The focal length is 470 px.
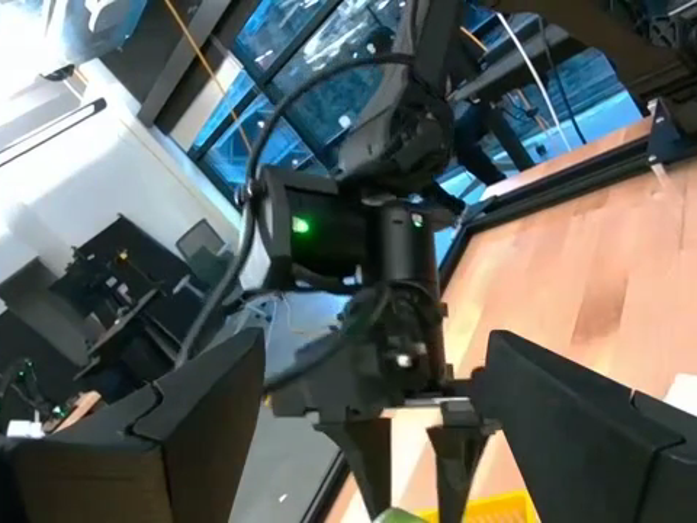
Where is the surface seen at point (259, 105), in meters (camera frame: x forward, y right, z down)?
(4.228, -0.811, -1.409)

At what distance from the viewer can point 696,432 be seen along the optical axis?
0.206 feet

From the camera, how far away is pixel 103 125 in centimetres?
448.5

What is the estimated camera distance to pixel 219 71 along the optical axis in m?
4.16

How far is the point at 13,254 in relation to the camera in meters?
3.92

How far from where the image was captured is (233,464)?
8.3 cm

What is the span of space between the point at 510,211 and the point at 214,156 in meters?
4.42

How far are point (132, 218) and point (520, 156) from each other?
3679mm

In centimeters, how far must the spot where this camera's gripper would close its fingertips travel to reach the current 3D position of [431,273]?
18.4

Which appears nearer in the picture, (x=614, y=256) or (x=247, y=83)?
(x=614, y=256)

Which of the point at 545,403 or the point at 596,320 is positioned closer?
the point at 545,403

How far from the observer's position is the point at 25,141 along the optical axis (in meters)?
3.43

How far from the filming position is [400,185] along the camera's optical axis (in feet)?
0.98

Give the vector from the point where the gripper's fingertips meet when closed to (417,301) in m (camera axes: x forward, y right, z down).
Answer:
(0.163, 0.033, 0.003)

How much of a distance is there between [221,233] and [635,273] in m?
4.67

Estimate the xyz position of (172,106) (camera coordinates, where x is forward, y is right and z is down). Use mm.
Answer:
(4614, -1760, -1538)

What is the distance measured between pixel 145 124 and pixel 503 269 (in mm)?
4782

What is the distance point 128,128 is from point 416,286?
16.631 feet

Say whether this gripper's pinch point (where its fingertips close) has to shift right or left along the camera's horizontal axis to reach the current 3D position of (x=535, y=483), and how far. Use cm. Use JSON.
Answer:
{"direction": "right", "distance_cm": 2.8}

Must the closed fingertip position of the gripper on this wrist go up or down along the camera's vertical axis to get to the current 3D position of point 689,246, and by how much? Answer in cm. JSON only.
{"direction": "up", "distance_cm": 3.6}

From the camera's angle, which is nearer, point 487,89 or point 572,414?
point 572,414

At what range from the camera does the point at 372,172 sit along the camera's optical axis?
0.29 metres

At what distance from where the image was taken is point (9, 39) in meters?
2.92

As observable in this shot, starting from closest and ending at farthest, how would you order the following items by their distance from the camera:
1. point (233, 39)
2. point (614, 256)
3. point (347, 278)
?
point (347, 278) < point (614, 256) < point (233, 39)

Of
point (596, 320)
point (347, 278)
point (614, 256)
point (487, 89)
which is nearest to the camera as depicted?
point (347, 278)

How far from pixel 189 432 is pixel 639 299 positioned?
1.749ft

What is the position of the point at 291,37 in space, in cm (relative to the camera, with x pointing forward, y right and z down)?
(374.9, -46.3, -179.4)
